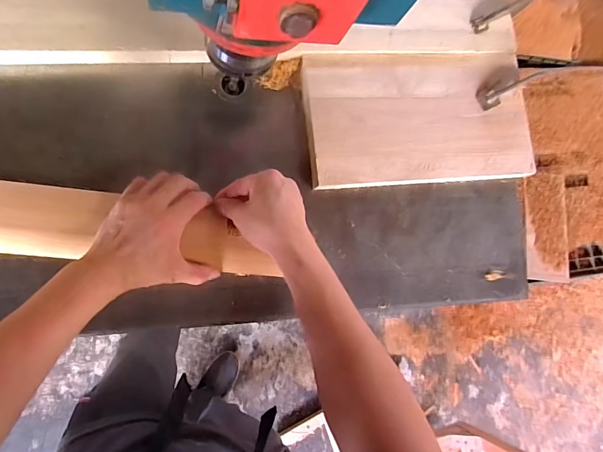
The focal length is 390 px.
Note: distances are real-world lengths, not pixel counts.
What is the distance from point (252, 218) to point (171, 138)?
161mm

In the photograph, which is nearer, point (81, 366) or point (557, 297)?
point (81, 366)

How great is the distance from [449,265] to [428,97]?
0.227 metres

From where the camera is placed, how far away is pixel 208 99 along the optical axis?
481mm

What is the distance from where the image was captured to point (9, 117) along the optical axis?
42.3 centimetres

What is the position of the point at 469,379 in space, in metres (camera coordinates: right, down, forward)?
(0.637, 0.587, 1.566)

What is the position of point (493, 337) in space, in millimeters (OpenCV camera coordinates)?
(736, 434, 1590)

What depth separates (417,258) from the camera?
535 millimetres

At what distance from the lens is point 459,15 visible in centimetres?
56.4

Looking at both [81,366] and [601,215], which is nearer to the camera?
[81,366]

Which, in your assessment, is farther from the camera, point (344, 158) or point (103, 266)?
point (344, 158)

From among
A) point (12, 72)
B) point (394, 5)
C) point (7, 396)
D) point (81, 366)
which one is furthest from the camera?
point (81, 366)

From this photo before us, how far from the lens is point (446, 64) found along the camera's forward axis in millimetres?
554

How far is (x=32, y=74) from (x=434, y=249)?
1.800ft

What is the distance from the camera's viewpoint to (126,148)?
45.1 cm

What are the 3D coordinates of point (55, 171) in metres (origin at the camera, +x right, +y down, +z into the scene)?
(-0.293, -0.065, 0.437)

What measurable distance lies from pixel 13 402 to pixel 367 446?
0.985 ft

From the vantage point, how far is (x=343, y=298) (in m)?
0.365

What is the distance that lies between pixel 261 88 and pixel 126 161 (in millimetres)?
196

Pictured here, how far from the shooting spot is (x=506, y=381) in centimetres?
160.5

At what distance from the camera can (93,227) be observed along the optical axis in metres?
0.412

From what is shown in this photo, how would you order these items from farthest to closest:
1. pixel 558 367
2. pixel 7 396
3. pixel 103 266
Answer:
pixel 558 367, pixel 103 266, pixel 7 396

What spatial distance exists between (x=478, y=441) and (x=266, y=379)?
680mm
